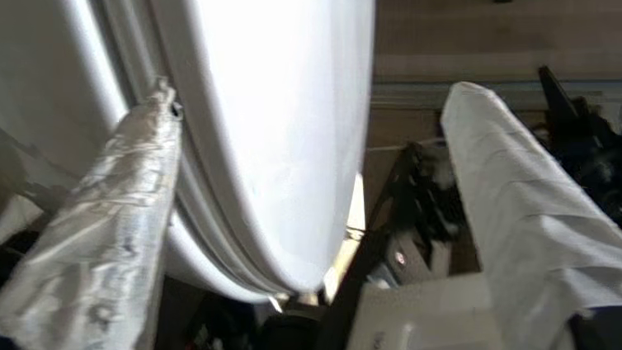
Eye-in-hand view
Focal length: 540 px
Along the optical axis, the spot at pixel 196,211 is offset behind the spot at pixel 218,125 by 3.5 centimetres.
Checking the spot at pixel 11,253 against the spot at pixel 195,201, the farther from the camera turns out to be the spot at pixel 11,253.
The spot at pixel 186,216 is at a depth of 24.0 centimetres.
The spot at pixel 298,78 is at a depth of 28.2 centimetres.
The depth at the spot at pixel 265,229 is 25.8 centimetres.
As the crow flies, the spot at pixel 218,125 to the spot at pixel 298,78 is 9.1 centimetres.
